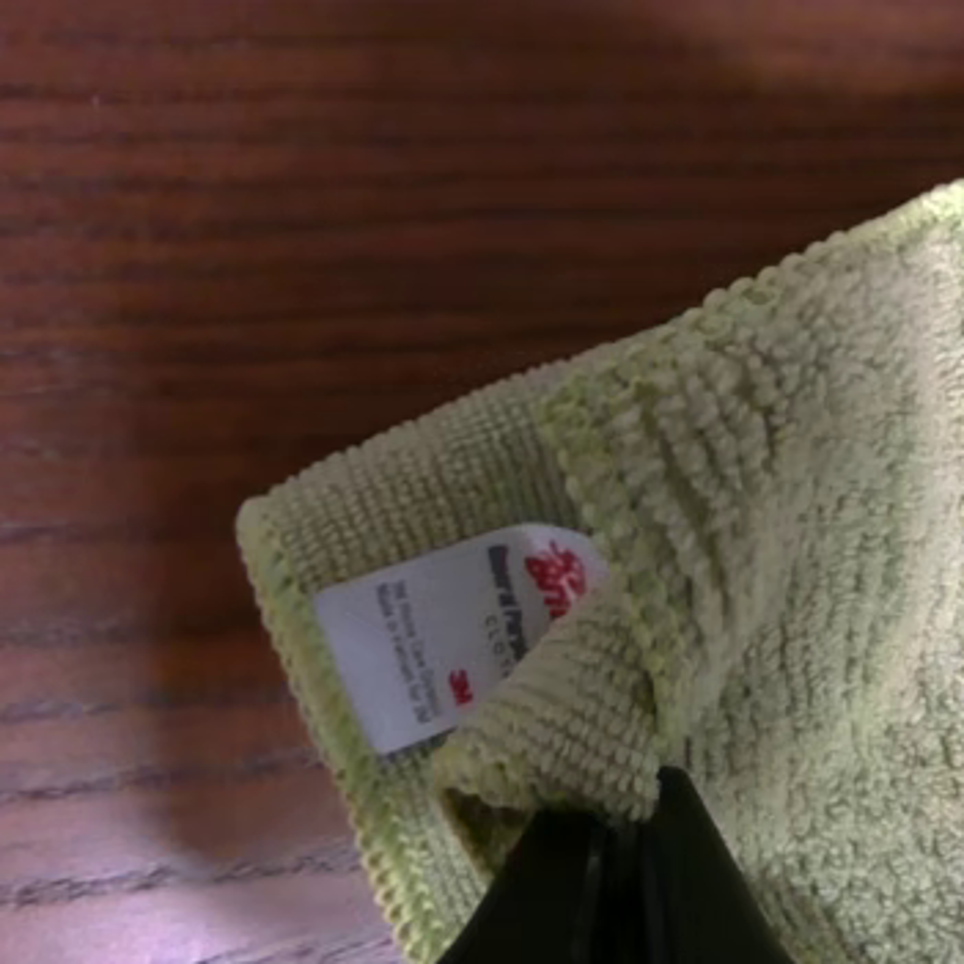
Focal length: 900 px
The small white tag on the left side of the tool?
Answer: yes
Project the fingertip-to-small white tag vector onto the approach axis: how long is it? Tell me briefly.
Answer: About 1.1 cm.
